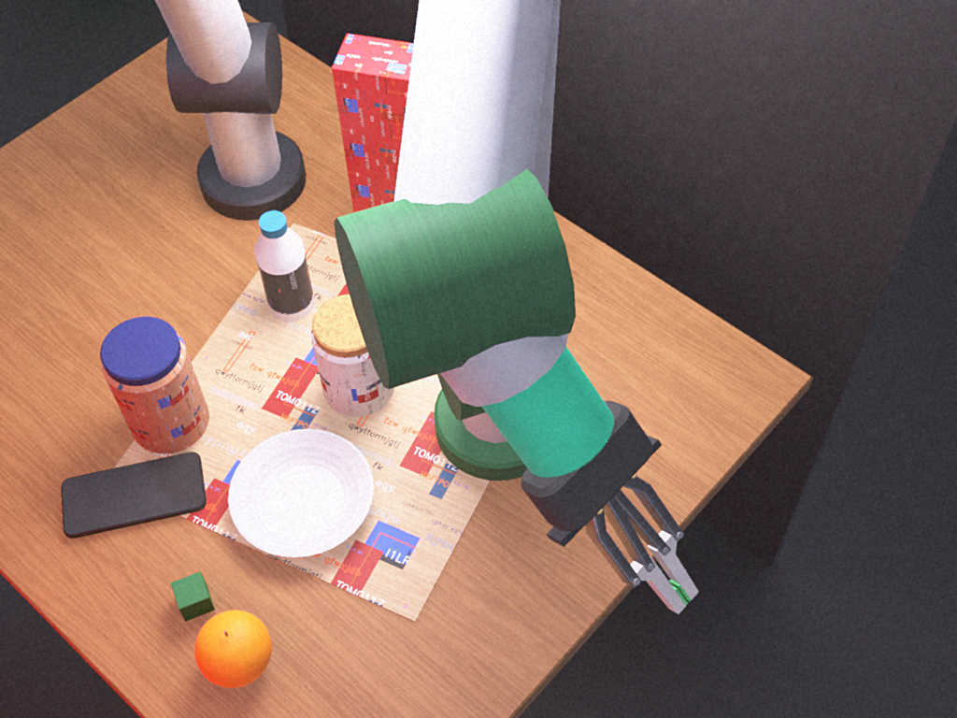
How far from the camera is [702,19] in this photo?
1329mm

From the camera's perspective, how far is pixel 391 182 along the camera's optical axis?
1.428 metres

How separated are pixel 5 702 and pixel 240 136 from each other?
1.007 meters

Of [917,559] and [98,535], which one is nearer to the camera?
[98,535]

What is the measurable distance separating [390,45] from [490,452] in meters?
0.449

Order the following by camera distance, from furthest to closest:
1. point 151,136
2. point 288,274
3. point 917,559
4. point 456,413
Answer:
point 917,559
point 151,136
point 288,274
point 456,413

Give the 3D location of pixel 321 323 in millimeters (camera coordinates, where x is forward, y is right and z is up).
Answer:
(1308, -167, 37)

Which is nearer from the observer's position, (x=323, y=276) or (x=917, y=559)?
(x=323, y=276)

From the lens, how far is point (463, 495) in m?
1.335

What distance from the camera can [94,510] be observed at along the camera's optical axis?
4.342 ft

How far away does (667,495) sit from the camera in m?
1.334

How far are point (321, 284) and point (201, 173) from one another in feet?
0.745

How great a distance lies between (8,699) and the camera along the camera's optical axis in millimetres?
1907

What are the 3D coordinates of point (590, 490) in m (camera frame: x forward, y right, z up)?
(0.801, 0.073, -0.085)

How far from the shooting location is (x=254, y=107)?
1427 millimetres

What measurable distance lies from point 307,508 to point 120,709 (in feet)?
2.547

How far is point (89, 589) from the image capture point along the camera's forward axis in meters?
1.283
